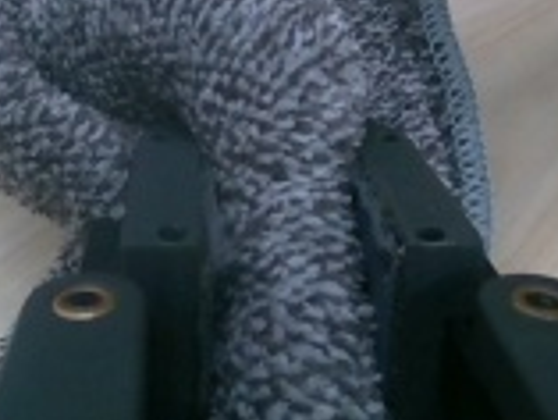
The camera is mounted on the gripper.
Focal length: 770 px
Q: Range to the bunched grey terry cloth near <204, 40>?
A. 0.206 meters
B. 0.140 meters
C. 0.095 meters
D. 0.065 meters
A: C
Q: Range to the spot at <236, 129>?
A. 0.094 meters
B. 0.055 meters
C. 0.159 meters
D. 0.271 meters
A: A
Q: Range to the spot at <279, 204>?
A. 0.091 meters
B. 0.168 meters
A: A
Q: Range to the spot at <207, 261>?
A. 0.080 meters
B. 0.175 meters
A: A
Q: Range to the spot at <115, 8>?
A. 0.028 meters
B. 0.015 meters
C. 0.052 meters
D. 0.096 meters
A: D
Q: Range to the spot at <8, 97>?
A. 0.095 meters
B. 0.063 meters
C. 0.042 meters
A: A
